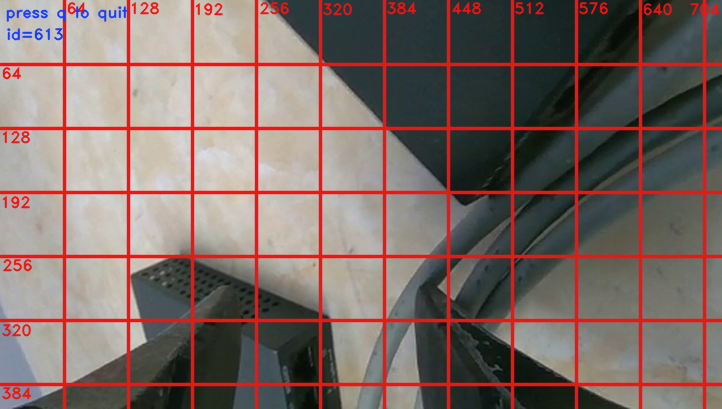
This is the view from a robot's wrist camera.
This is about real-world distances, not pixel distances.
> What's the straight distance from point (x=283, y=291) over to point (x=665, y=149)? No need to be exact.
15 centimetres
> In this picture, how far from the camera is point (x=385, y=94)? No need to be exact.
12 centimetres
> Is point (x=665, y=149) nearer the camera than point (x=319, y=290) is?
yes
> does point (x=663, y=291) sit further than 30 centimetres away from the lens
no
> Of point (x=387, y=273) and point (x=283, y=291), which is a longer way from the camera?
point (x=283, y=291)
